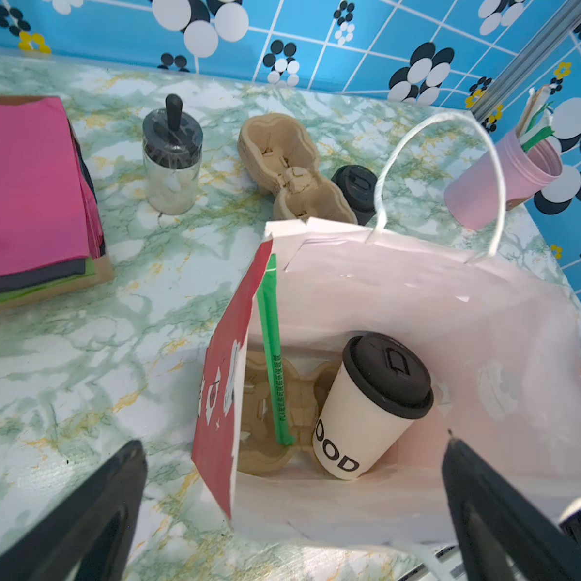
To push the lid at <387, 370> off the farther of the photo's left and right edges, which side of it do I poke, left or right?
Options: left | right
right
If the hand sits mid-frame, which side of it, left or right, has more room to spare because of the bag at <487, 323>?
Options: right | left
left
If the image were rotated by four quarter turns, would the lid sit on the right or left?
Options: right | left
right
